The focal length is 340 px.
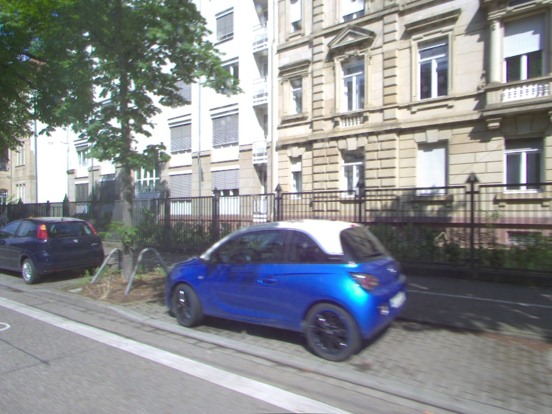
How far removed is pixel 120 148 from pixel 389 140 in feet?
34.0

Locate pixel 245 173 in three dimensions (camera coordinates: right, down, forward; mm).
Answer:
(-1608, -1716, 18400)

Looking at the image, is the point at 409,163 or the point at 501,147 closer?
the point at 501,147

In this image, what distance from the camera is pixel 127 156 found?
711cm

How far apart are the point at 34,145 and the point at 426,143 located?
35935 millimetres

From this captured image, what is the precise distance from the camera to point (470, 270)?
22.8 feet

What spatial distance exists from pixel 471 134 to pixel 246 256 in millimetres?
11026

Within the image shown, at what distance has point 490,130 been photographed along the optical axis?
11.8 meters

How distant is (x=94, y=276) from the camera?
821 cm

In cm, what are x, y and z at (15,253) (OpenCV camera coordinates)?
(-632, 108, 857)

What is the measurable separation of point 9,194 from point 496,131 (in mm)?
43100

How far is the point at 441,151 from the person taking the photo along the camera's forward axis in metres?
12.9

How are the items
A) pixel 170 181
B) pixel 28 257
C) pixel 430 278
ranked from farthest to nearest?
pixel 170 181, pixel 28 257, pixel 430 278

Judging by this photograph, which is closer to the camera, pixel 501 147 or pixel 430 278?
pixel 430 278

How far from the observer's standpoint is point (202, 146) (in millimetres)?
20293

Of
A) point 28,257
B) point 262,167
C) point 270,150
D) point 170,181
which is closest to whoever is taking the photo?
point 28,257

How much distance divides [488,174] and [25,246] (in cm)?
1410

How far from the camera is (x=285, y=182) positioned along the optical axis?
1694 cm

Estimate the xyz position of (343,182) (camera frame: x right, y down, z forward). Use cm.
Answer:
(308, -105, 1522)

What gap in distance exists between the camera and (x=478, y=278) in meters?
6.82

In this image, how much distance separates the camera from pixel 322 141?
15.6 metres

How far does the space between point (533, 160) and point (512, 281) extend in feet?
40.2

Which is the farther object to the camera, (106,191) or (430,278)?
(106,191)
